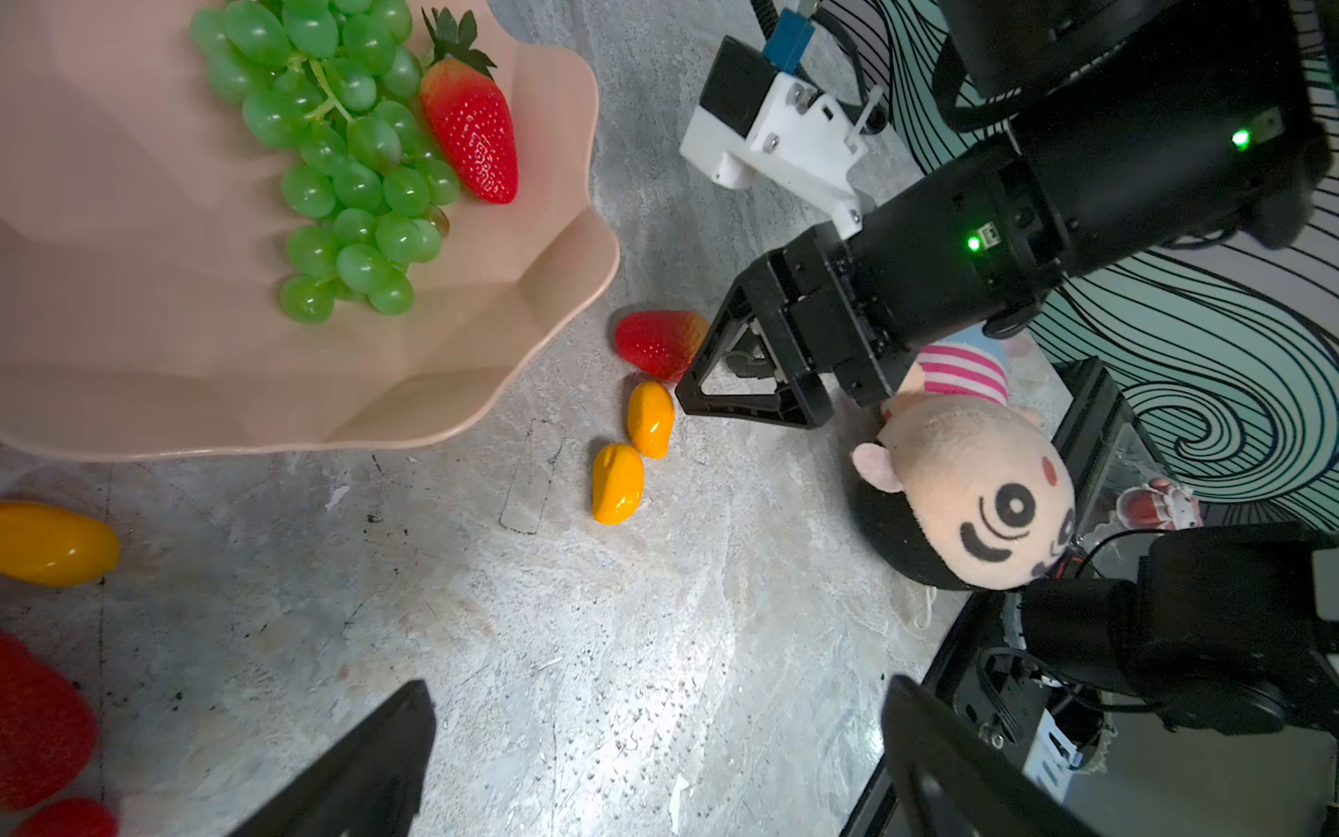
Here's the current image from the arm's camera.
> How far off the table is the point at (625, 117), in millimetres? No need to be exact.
About 0 millimeters.
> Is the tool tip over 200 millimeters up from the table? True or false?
False.
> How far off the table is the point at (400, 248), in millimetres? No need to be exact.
About 42 millimeters.
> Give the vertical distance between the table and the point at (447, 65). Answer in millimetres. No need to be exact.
About 57 millimeters.
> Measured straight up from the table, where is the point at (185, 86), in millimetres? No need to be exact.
About 19 millimeters.
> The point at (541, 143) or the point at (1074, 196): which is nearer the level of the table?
The point at (541, 143).
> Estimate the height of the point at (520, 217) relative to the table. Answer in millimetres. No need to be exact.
About 31 millimeters.
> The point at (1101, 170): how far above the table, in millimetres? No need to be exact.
About 187 millimeters.
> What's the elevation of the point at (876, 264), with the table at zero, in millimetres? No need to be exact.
About 128 millimeters.
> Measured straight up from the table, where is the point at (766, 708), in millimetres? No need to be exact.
About 0 millimeters.
